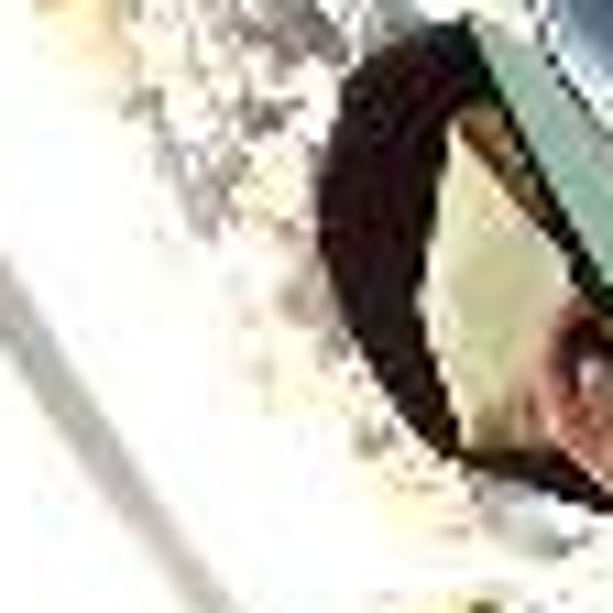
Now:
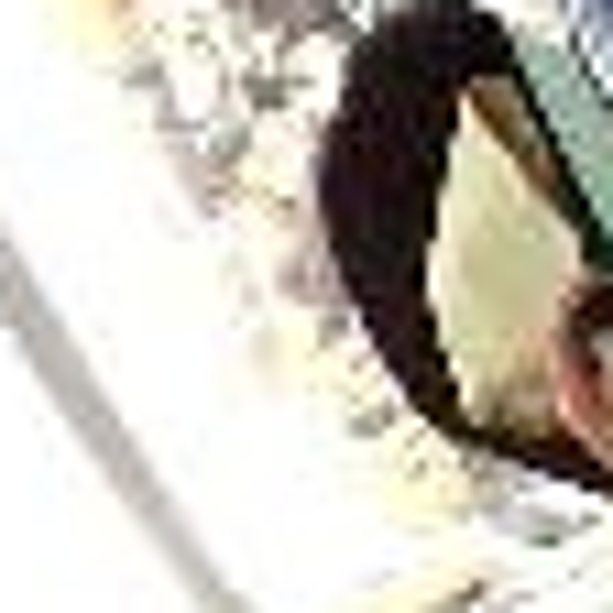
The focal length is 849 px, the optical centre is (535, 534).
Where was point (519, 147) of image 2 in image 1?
[507, 175]
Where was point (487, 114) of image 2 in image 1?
[476, 144]
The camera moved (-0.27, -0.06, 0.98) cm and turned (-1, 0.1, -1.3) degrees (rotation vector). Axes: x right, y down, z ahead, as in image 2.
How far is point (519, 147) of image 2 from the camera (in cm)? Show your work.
Match in image 1: (507, 175)
Lens distortion: too large to triangulate
Depth by eye: about 64.9 cm
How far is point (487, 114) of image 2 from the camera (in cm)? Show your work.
Match in image 1: (476, 144)
Lens distortion: too large to triangulate
Depth by eye: about 65.2 cm
